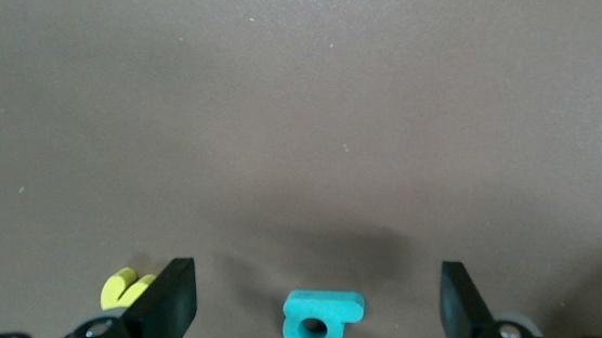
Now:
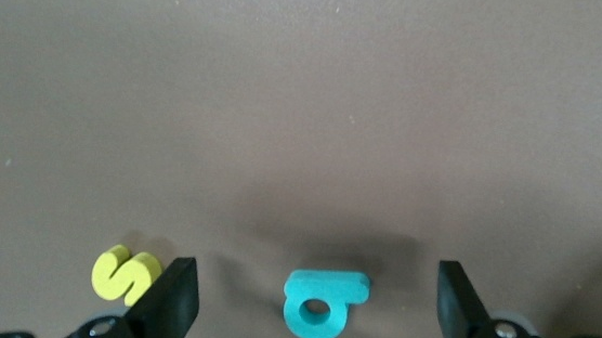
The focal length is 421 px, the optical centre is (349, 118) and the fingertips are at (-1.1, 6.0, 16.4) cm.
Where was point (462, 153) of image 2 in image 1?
[460, 162]
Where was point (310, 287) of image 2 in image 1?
[308, 307]
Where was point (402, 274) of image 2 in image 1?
[401, 281]
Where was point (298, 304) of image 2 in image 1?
[296, 323]
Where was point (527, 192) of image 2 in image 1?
[526, 199]
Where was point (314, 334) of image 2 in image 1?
out of view
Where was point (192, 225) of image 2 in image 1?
[194, 236]
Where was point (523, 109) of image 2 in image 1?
[520, 119]
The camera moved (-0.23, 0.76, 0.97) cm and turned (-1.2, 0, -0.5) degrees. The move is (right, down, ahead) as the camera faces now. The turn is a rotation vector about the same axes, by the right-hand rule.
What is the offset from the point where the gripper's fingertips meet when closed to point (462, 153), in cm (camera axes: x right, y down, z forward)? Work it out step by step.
In image 1: (460, 162)
Lens distortion: small
With the camera's turn undone = (460, 162) rotated by (1.2, 0, 0.5) degrees = (459, 154)
Parallax in x = 459 - 462 = -3 px, too small to triangulate
Depth by eye ~ 15.6 cm
Right of the camera = (x - centre x) * depth / focal length = (462 - 349) * 15.6 / 421 = 4.2 cm
Down from the camera = (y - centre y) * depth / focal length = (153 - 118) * 15.6 / 421 = 1.3 cm
Offset = (right, down, depth) - fingertips = (4.2, 1.3, 15.6) - (-1.1, 6.0, 16.4) = (5.3, -4.7, -0.8) cm
Would closing now pinch that exact spot? no
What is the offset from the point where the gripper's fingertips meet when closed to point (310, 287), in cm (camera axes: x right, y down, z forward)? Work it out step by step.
In image 1: (308, 307)
Lens distortion: small
With the camera's turn undone = (308, 307) rotated by (1.2, 0, 0.5) degrees = (307, 296)
Parallax in y = 296 - 287 = 9 px, too small to triangulate
Depth by eye ~ 15.7 cm
Right of the camera = (x - centre x) * depth / focal length = (310 - 349) * 15.7 / 421 = -1.5 cm
Down from the camera = (y - centre y) * depth / focal length = (287 - 118) * 15.7 / 421 = 6.3 cm
Offset = (right, down, depth) - fingertips = (-1.5, 6.3, 15.7) - (-1.1, 6.0, 16.4) = (-0.4, 0.3, -0.7) cm
Would closing now pinch that exact spot? yes
